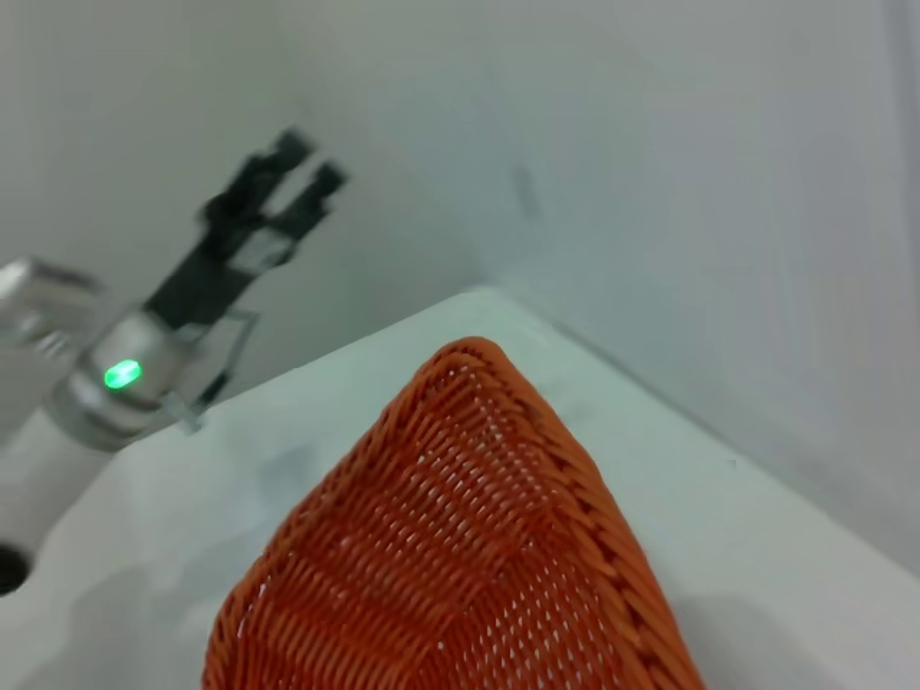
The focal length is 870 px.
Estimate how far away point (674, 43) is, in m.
0.433
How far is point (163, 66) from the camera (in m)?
0.923
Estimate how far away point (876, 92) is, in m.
0.331
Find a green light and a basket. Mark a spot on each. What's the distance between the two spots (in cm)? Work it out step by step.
Green light: pixel (122, 374), depth ≈ 48.9 cm
Basket: pixel (460, 562), depth ≈ 49.1 cm
Gap across the image ≈ 21.6 cm
Depth gap = 49.1 - 48.9 = 0.2 cm
Total distance = √(gap across the image² + depth gap²) = √(21.6² + 0.2²) = 21.6 cm
